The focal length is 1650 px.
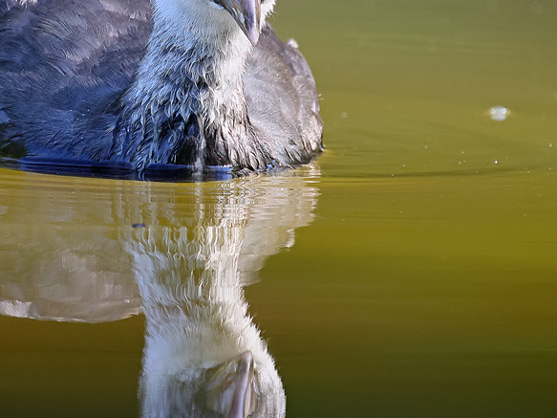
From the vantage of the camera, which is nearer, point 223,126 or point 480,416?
point 480,416

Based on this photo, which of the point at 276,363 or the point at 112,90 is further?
the point at 112,90

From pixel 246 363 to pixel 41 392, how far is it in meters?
0.51

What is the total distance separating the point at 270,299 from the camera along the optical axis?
4.39m

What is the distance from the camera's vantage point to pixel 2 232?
4.86 meters

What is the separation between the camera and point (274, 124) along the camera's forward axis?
6274 millimetres

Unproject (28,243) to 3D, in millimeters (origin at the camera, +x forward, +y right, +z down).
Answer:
(4749, -720, 99)

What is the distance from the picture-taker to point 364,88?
7310 mm

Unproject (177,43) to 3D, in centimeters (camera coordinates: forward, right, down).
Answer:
(605, -37, -61)

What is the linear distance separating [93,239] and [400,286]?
3.05ft

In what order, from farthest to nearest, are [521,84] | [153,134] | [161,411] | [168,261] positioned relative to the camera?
[521,84] > [153,134] > [168,261] > [161,411]

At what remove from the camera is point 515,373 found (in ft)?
13.1

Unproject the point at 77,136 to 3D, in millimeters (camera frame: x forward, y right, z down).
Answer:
(6032, -734, -266)

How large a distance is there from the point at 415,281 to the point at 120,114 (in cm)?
186

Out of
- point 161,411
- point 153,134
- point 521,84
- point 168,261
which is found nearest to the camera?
point 161,411

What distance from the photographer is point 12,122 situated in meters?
6.12

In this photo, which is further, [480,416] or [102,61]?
[102,61]

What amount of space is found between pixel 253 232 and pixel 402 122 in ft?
6.06

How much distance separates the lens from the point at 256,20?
532 centimetres

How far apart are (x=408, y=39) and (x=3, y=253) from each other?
3.80 m

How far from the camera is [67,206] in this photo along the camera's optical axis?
17.1 feet

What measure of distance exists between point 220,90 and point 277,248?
1328mm

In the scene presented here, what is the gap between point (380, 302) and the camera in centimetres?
440
